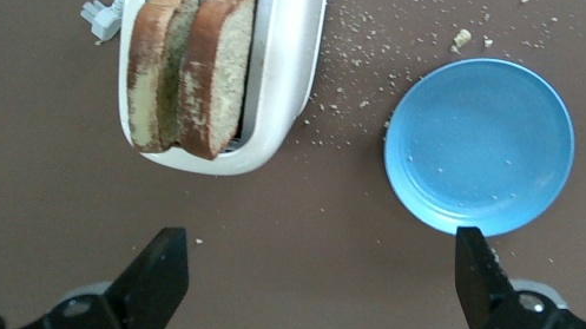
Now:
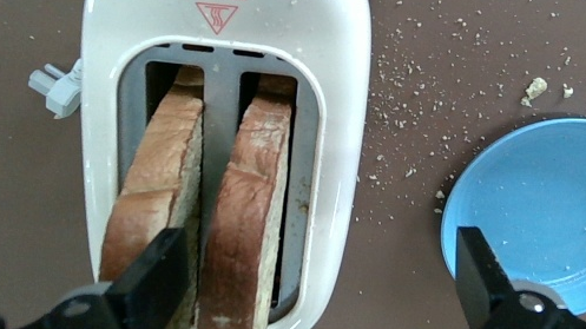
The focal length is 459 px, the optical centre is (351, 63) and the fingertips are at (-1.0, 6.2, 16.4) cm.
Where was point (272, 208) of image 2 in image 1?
[233, 19]
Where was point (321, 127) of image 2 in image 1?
[273, 1]
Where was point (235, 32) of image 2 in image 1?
out of view
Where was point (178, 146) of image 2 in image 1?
out of view
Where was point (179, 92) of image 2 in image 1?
out of view
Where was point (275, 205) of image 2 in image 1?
[237, 24]
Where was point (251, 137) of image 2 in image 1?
out of view
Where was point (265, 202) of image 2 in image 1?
[228, 8]
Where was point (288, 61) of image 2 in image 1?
out of view
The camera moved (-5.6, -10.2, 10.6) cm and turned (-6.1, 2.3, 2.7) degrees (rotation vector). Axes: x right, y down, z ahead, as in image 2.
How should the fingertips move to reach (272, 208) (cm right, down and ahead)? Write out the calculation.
Match in image 1: (233, 19)
Lens distortion: small
Without the rotation = (233, 19) rotated by (6.1, -2.3, -2.7) degrees = (208, -26)
Parallax in y = -26 − 208 = -234 px
Pixels from centre = -26 − 63 = -89 px
Depth = (focal length × move down − pixels from centre × move ahead) / parallax = (459 × (-10.2) − (-89) × 10.6) / (-234) = (-4681.8 − (-943.4)) / (-234) = -3738.4 / (-234) = 16.0 cm
Right of the camera = (x − centre x) × depth / focal length = (272 − 351) × 16.0 / 459 = -2.8 cm
Down from the camera = (y − centre y) × depth / focal length = (208 − 63) × 16.0 / 459 = 5.1 cm
From the fingertips = (right, down, depth) − fingertips = (-2.8, 5.1, 16.0) − (-1.0, 6.2, 16.4) = (-1.8, -1.1, -0.4) cm
Is that point where the fingertips would close? maybe
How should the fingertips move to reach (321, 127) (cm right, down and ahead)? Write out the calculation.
Match in image 1: (273, 1)
Lens distortion: small
Without the rotation = (273, 1) rotated by (6.1, -2.3, -2.7) degrees = (248, -46)
Parallax in y = -46 − 127 = -173 px
Pixels from centre = -46 − 63 = -109 px
Depth = (focal length × move down − pixels from centre × move ahead) / parallax = (459 × (-10.2) − (-109) × 10.6) / (-173) = (-4681.8 − (-1155.4)) / (-173) = -3526.4 / (-173) = 20.4 cm
Right of the camera = (x − centre x) × depth / focal length = (321 − 351) × 20.4 / 459 = -1.3 cm
Down from the camera = (y − centre y) × depth / focal length = (127 − 63) × 20.4 / 459 = 2.8 cm
From the fingertips = (right, down, depth) − fingertips = (-1.3, 2.8, 20.4) − (-1.0, 6.2, 16.4) = (-0.3, -3.4, 4.0) cm
Is that point where the fingertips would close? no
